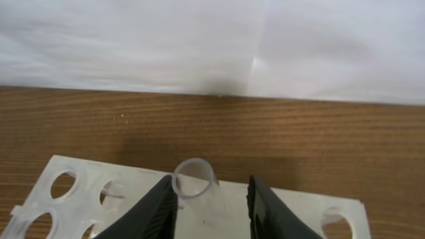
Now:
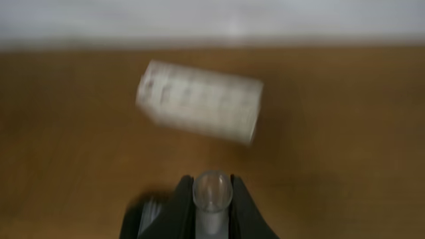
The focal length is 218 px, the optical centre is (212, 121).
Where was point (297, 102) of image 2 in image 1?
[388, 209]
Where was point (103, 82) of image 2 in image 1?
[2, 147]
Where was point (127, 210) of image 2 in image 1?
out of view
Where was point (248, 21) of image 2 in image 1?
[290, 54]
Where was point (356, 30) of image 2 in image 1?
out of view
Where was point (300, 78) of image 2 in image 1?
[377, 157]
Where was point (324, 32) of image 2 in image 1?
[412, 81]
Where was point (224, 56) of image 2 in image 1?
[238, 110]
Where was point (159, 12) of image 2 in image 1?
[125, 24]
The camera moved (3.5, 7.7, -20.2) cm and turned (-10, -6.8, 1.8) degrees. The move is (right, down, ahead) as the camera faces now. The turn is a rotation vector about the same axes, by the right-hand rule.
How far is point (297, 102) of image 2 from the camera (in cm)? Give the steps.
In image 1: (388, 209)
Lens distortion: small
Corrected for the turn = (388, 209) rotated by (10, 6.8, -1.8) degrees = (426, 168)
Parallax in x = 426 - 297 = 129 px
Pixels from centre = 426 - 212 = 214 px
Depth = (focal length × move right - pixels from centre × move ahead) / parallax = (218 × 3.5 - 214 × (-20.2)) / 129 = (763 - (-4322.8)) / 129 = 5085.8 / 129 = 39.4 cm
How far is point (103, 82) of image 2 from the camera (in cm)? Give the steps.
In image 1: (2, 147)
Lens distortion: small
Corrected for the turn = (2, 147) rotated by (10, 6.8, -1.8) degrees = (48, 114)
Parallax in x = 48 - 103 = -55 px
Pixels from centre = 48 - 212 = -164 px
Depth = (focal length × move right - pixels from centre × move ahead) / parallax = (218 × 3.5 - (-164) × (-20.2)) / (-55) = (763 - 3312.8) / (-55) = -2549.8 / (-55) = 46.4 cm
